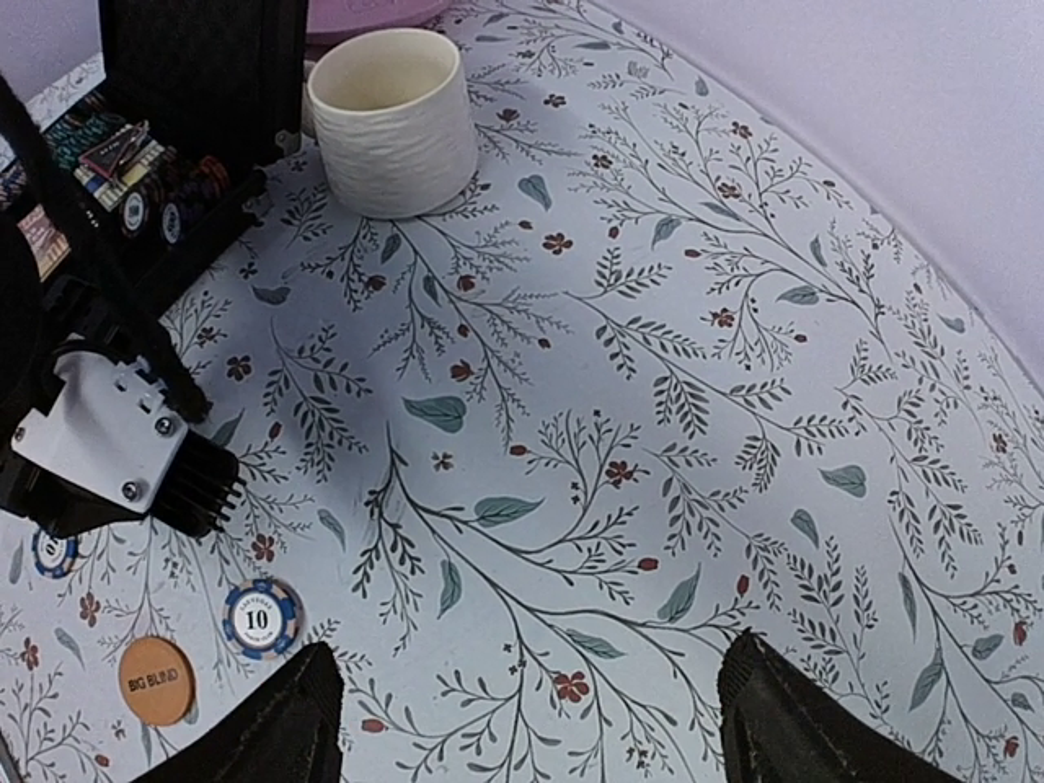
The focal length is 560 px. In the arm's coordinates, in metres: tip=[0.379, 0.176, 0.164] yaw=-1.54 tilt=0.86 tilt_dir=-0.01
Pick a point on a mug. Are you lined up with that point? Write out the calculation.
Mug: pixel (389, 113)
Going straight down, the gripper lands at: (518, 644)
Offset right in the picture ≈ -0.064 m
Offset up in the picture ≈ 0.246 m
Picture right, in the arm's axes = (cos(yaw), sin(yaw)) = (cos(-1.54), sin(-1.54)) = (0.031, -1.000)
Picture up, in the arm's axes = (-sin(yaw), cos(yaw)) = (1.000, 0.031)
Move = offset right × picture right + offset up × picture up = -0.064 × (0.031, -1.000) + 0.246 × (1.000, 0.031) = (0.244, 0.072) m
New position = tip + move = (0.379, 0.176) + (0.244, 0.072) = (0.623, 0.248) m
Distance to move = √(0.244² + 0.072²) = 0.254 m
Lined up (within 0.02 m)? 0.254 ≥ 0.02, so no
